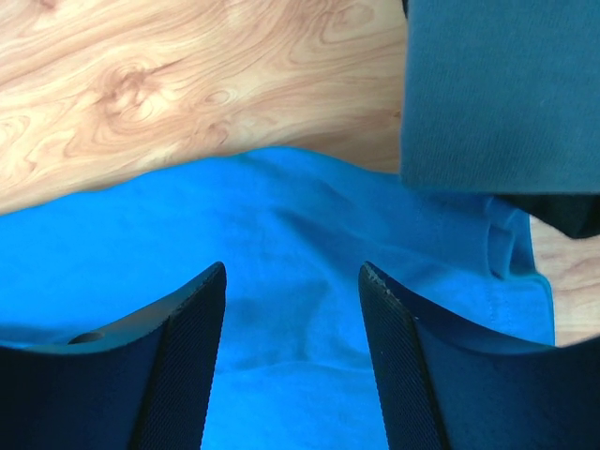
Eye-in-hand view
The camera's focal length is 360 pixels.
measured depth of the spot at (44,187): 8.9 inches
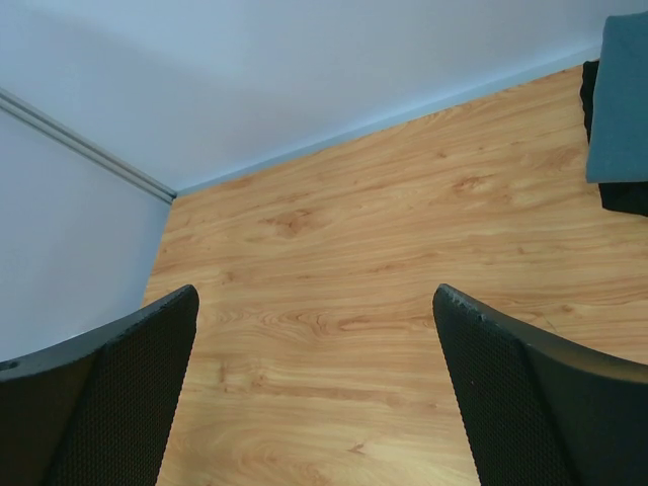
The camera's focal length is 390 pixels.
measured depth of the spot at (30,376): 2.6 inches
